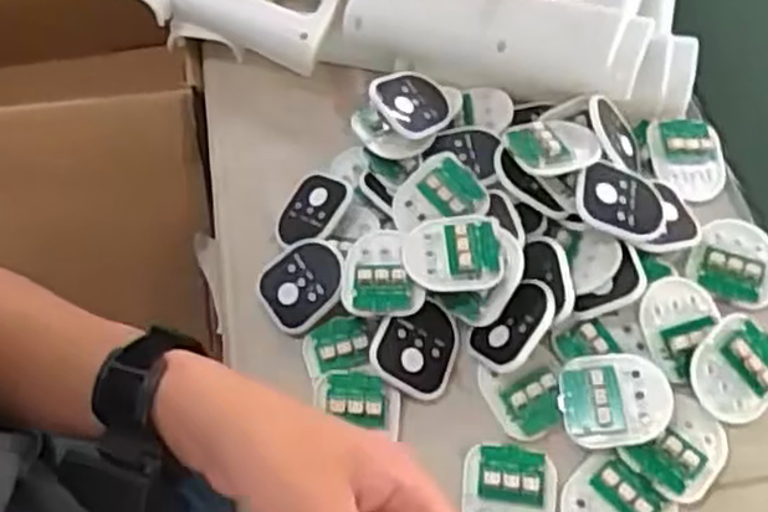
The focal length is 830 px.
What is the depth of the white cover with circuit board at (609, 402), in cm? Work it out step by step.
Edge pixels: (558, 402), (674, 402)
Actual size: about 6.5 cm
Size in the image = 674 - 558 = 116 px
Distance = focal length * actual size / size in the image = 830 * 6.5 / 116 = 46.5 cm
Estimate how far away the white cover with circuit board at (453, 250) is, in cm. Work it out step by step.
Edge pixels: (402, 254), (503, 254)
Actual size: about 6.1 cm
Size in the image = 503 - 402 = 101 px
Distance = focal length * actual size / size in the image = 830 * 6.1 / 101 = 50.1 cm
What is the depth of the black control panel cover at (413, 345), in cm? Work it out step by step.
Edge pixels: (427, 299), (427, 403)
Actual size: about 6.2 cm
Size in the image = 403 - 299 = 104 px
Distance = focal length * actual size / size in the image = 830 * 6.2 / 104 = 49.5 cm
